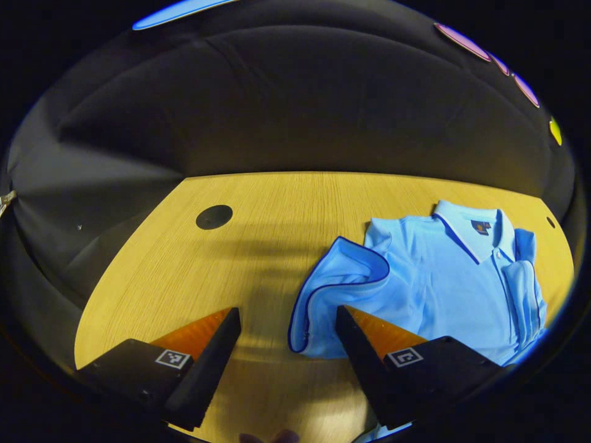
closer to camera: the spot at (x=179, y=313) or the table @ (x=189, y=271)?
The spot at (x=179, y=313)
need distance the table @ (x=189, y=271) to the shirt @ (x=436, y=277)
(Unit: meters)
0.249 meters
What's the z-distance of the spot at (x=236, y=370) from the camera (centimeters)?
9.9 centimeters
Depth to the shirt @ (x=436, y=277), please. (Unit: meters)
0.156 meters
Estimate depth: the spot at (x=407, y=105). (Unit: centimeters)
18.6 centimeters
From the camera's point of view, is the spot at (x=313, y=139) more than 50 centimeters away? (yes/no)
No
